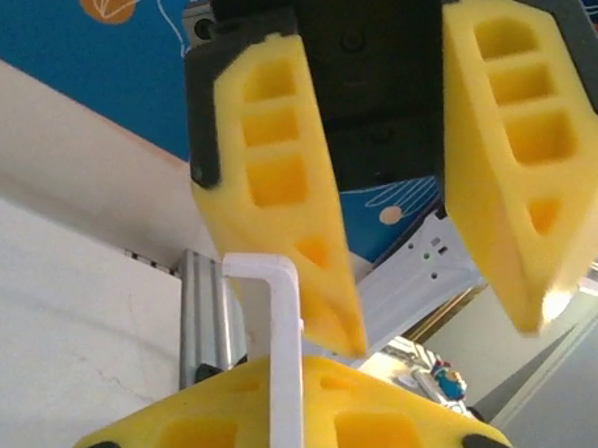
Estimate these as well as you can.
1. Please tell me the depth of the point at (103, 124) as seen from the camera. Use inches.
25.5
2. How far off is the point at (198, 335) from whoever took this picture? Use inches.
26.0
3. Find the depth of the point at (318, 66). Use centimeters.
13.7
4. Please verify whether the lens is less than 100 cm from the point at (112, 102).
Yes.
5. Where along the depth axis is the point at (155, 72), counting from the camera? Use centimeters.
62.2
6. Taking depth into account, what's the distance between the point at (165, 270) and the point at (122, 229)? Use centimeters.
8.7
